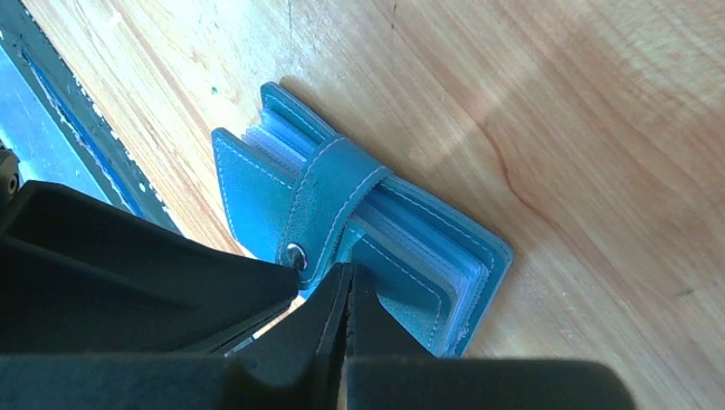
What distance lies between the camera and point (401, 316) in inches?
5.44

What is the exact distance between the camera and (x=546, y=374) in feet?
0.107

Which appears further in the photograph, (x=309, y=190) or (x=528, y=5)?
(x=309, y=190)

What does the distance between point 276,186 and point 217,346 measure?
5.4 centimetres

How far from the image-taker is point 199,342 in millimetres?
125

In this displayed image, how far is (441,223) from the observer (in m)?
0.133

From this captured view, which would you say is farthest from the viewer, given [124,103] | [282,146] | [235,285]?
[124,103]

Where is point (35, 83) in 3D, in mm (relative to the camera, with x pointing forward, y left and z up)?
(434, 294, 109)

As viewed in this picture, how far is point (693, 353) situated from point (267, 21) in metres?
0.152

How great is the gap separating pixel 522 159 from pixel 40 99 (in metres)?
0.485

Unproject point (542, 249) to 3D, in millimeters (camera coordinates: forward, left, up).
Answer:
(123, -46, -12)

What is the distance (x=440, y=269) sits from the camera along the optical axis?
13.2 cm

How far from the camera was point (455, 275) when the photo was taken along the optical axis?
0.426 feet

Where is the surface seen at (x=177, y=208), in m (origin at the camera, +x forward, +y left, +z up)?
(0.322, 0.124, -0.002)

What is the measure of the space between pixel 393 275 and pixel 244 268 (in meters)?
0.048

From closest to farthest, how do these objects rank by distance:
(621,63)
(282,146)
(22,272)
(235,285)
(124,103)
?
(621,63) → (22,272) → (235,285) → (282,146) → (124,103)

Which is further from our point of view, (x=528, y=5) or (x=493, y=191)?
(x=493, y=191)

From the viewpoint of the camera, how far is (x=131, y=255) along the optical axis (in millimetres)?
140

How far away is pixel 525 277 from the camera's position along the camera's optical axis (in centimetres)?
13.1

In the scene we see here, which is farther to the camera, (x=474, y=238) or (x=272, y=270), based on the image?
(x=272, y=270)

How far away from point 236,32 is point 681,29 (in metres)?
0.143

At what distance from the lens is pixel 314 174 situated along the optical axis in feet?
0.474

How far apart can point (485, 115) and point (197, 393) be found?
0.100 m
